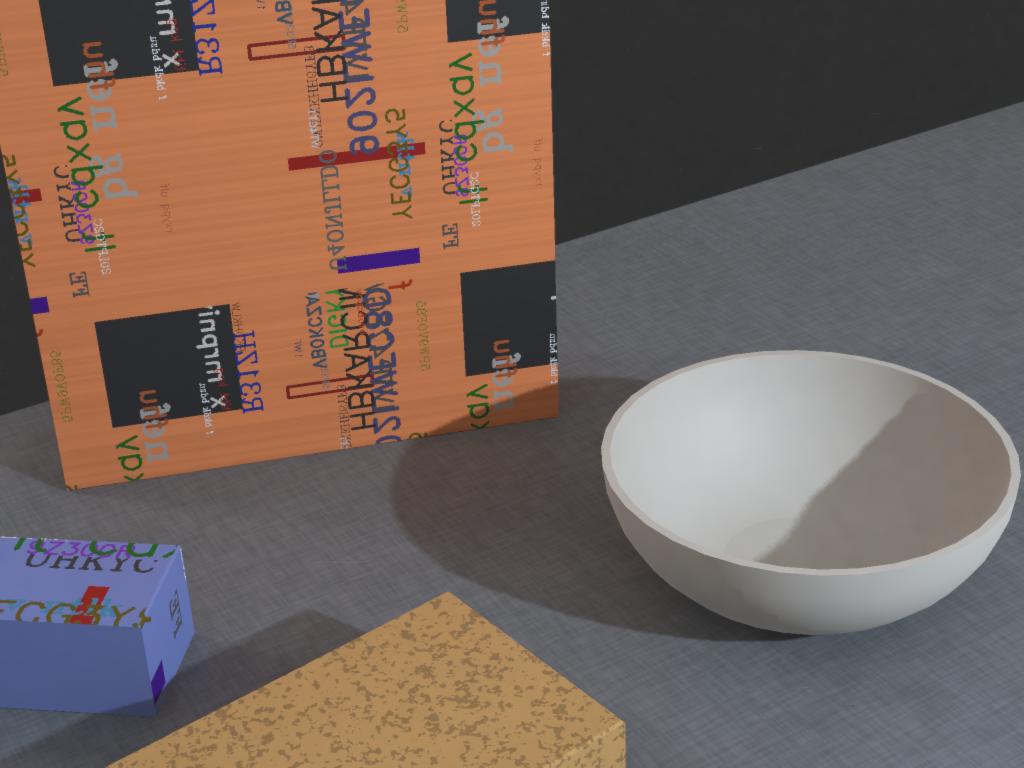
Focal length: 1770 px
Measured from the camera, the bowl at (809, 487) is 25.5 in away.
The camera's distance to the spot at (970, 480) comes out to 24.1 in.
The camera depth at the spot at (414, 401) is 27.2 in.
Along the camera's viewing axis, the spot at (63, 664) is 21.9 in out.
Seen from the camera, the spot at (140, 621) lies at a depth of 21.5 in.
